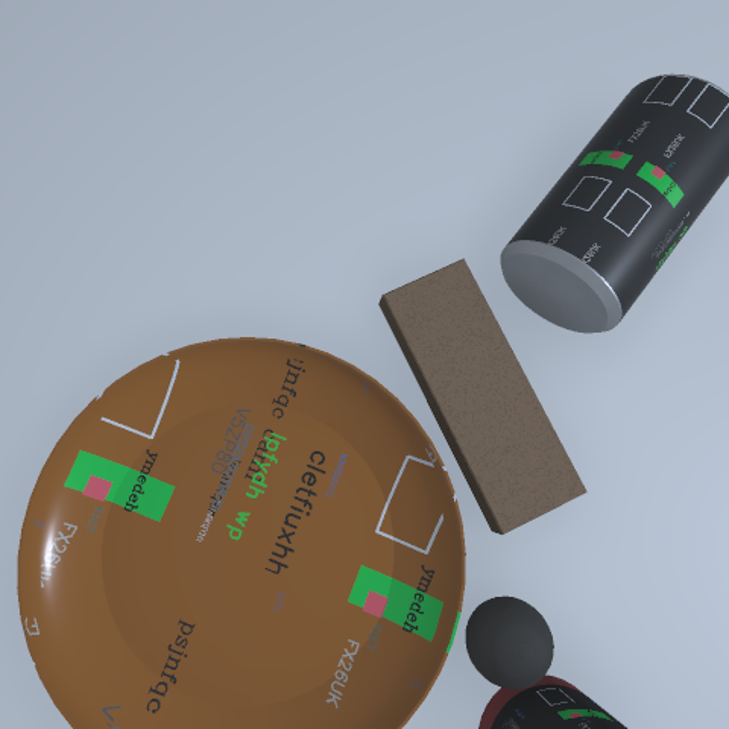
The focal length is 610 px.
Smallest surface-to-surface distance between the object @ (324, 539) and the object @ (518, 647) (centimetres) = 0.8
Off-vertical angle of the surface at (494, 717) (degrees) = 1
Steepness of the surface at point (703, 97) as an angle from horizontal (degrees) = 8
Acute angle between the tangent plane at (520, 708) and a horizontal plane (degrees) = 90
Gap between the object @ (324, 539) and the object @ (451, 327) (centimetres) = 1.4
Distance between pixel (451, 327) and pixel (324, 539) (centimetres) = 12.6
